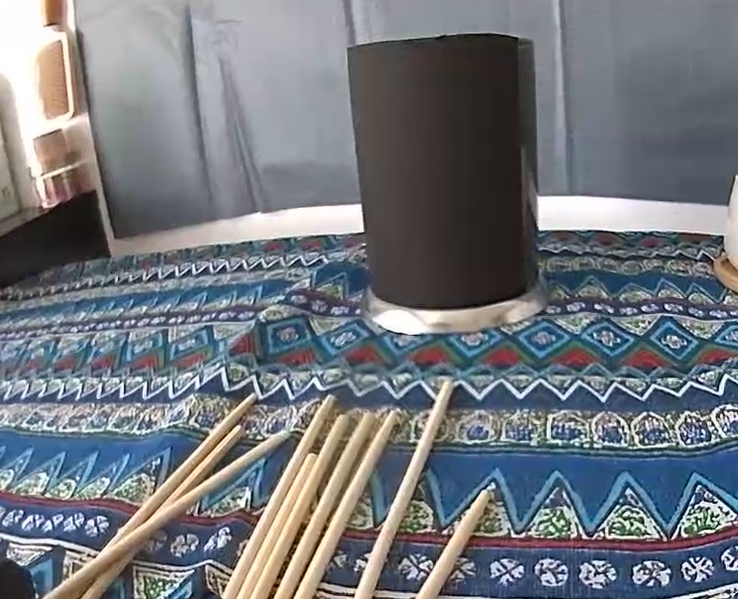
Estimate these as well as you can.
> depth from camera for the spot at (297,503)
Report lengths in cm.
21.4 centimetres
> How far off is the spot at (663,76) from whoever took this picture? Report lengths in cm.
51.3 centimetres
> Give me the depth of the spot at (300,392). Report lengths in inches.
11.7 inches
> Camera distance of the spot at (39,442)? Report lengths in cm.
29.3 centimetres
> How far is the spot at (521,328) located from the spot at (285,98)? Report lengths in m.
0.431 metres
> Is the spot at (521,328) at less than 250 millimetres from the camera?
Nope
